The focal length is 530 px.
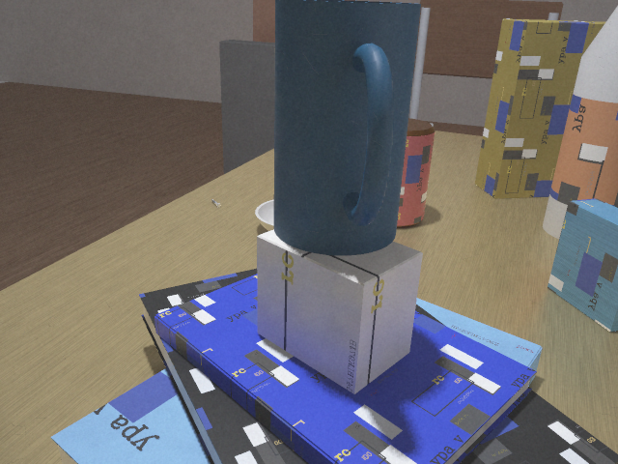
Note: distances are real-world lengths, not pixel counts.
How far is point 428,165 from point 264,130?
137.9 cm

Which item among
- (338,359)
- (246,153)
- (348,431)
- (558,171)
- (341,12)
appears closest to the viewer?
(341,12)

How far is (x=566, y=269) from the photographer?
45.7 centimetres

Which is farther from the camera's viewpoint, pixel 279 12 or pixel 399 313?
pixel 399 313

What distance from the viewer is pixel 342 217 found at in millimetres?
254

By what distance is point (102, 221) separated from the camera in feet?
6.90

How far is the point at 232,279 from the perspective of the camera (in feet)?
1.28

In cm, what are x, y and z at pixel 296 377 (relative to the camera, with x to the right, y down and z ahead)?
(-0.6, 7.5, 27.4)

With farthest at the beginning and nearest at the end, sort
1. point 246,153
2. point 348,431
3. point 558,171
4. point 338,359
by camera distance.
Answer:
point 246,153 → point 558,171 → point 338,359 → point 348,431

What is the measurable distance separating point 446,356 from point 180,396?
0.495 ft

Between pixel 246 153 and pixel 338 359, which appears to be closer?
pixel 338 359

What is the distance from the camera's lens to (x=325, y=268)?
252 mm

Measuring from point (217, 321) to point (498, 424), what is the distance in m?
0.16

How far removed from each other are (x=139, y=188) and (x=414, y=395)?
237.6cm

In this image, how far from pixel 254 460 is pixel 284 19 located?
0.645ft

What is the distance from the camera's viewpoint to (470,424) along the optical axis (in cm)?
24.8

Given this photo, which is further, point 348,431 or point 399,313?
point 399,313

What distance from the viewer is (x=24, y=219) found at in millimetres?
2094

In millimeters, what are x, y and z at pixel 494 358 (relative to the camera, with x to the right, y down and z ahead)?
(103, 70, 294)

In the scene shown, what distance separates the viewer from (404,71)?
0.781 feet

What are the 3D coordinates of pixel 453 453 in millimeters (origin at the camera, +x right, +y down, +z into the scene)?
(63, 96, 232)

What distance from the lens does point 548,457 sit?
0.25 m

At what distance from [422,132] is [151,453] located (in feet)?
1.34
